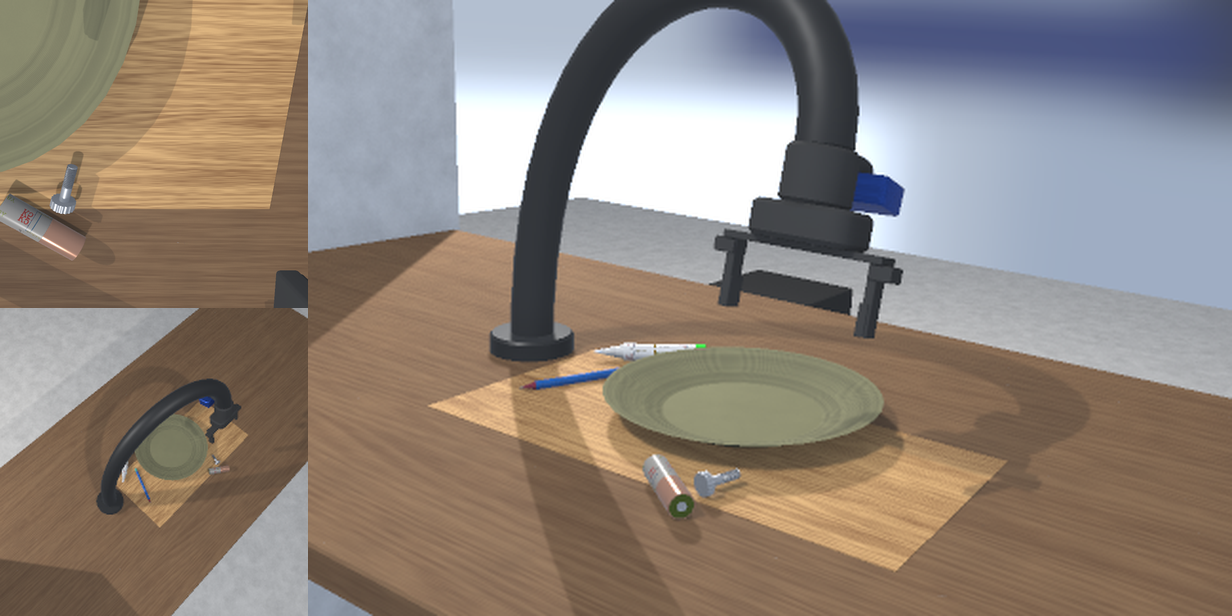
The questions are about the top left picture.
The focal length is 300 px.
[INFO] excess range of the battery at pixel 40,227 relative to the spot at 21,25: 1.4 inches.
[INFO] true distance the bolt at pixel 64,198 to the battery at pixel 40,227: 1.2 inches.
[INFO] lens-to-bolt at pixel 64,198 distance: 8.8 inches.
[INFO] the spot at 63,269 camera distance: 10.4 inches.
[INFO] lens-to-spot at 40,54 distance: 7.6 inches.
